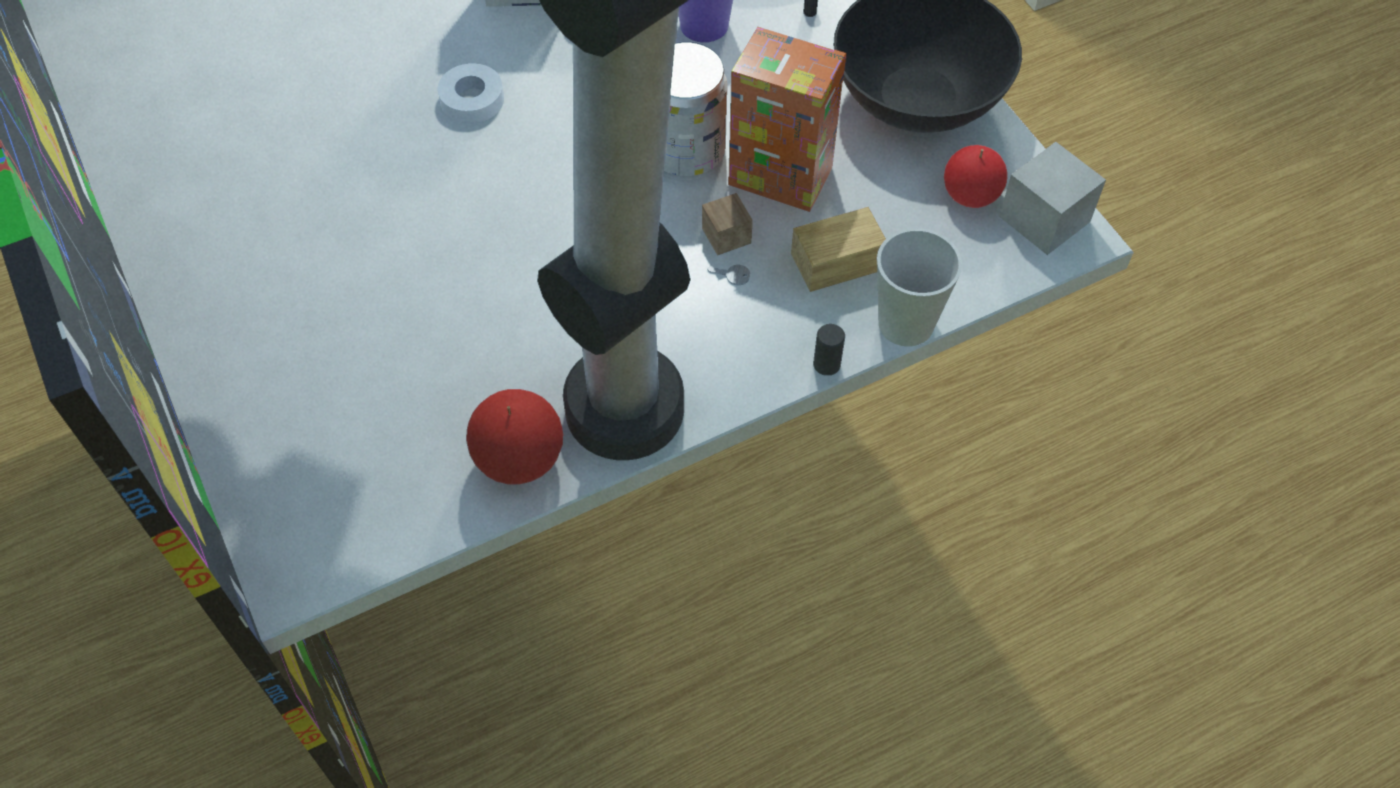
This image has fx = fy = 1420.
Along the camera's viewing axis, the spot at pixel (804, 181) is 1.38 meters out.
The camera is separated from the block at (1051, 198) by 1.34 meters.
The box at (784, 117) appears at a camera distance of 1.32 meters.
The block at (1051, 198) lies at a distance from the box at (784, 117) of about 0.27 meters.
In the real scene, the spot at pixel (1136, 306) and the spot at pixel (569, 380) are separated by 1.44 meters, point to point.
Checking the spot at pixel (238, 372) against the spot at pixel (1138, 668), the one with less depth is the spot at pixel (238, 372).
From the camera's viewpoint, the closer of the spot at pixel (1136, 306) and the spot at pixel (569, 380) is the spot at pixel (569, 380).
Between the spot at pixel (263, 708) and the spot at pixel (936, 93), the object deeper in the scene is the spot at pixel (263, 708).
